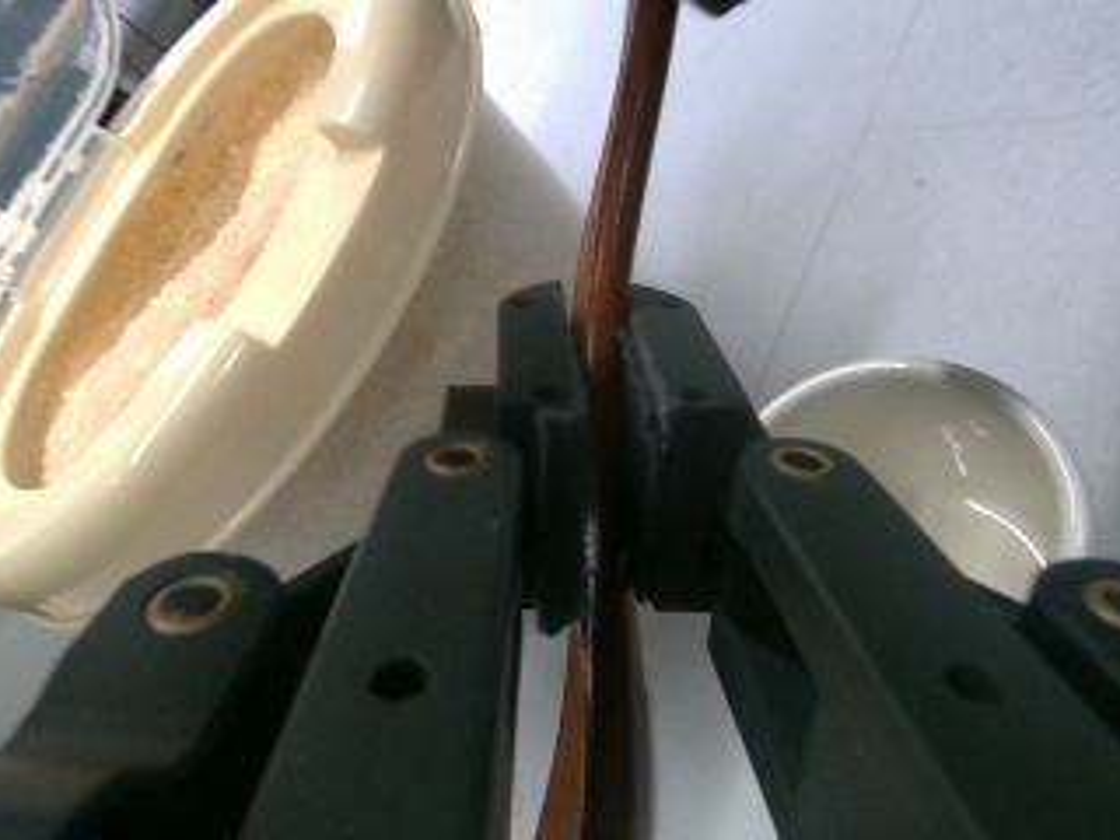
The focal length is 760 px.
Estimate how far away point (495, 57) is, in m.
0.44
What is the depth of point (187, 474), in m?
0.14
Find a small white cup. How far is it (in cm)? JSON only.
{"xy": [953, 442], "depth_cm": 15.2}
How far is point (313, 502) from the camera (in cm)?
16.3
